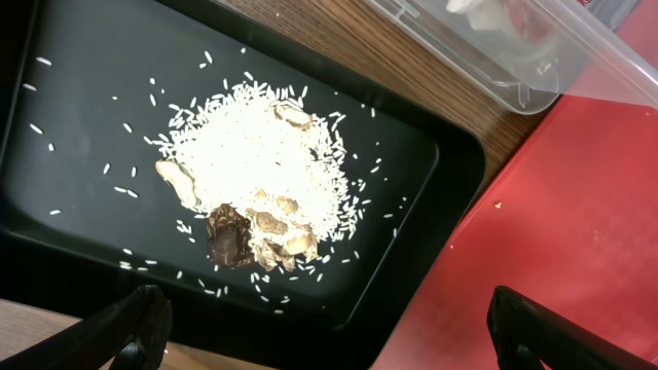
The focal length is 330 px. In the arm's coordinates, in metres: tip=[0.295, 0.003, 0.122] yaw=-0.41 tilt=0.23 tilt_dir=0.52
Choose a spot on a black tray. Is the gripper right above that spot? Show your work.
Black tray: pixel (115, 42)
Going straight down, the gripper lands at: (301, 186)
Error right in the picture ≈ -0.101 m
Error up in the picture ≈ 0.084 m
Picture right, in the arm's axes = (cos(yaw), sin(yaw)) = (cos(-0.41), sin(-0.41)) = (0.917, -0.399)
Picture up, in the arm's axes = (-sin(yaw), cos(yaw)) = (0.399, 0.917)
Move = error right · picture right + error up · picture up = -0.101 · (0.917, -0.399) + 0.084 · (0.399, 0.917) = (-0.059, 0.117) m
Target = tip + move = (0.295, 0.003) + (-0.059, 0.117) = (0.236, 0.120) m
Length of the move = √((-0.059)² + 0.117²) = 0.131 m
Lined up (within 0.02 m)? 0.131 ≥ 0.02, so no
